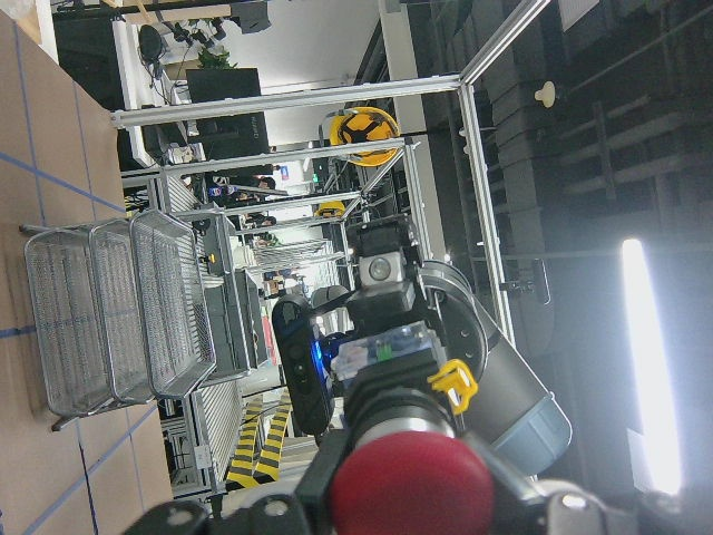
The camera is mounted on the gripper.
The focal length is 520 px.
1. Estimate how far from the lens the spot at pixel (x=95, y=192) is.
Looks like 41.8 inches.
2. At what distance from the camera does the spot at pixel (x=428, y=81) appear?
It's roughly 51.4 inches from the lens.
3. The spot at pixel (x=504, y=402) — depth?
Depth: 15.9 inches.
